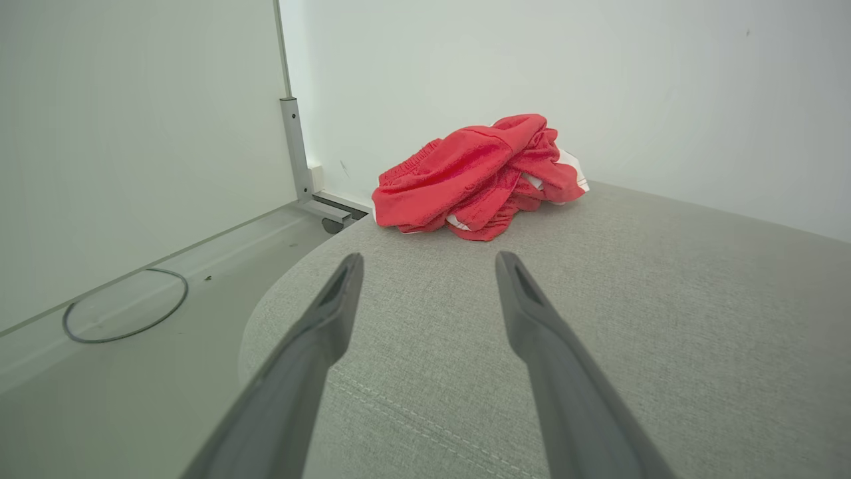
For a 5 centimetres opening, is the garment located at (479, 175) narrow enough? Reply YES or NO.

NO.

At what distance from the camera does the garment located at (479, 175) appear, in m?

0.319

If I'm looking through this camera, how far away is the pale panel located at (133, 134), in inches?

25.1

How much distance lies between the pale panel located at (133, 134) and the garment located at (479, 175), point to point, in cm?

75.0

